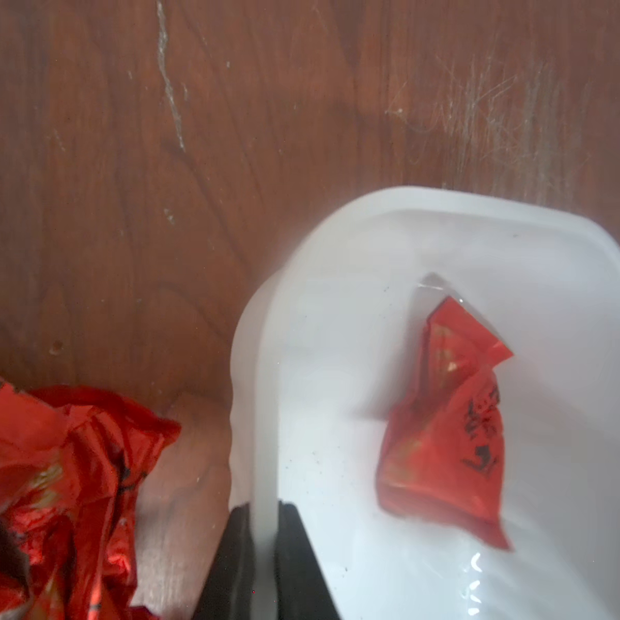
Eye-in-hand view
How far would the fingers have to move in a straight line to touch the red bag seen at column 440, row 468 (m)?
0.104 metres
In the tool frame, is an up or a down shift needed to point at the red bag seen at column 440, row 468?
down
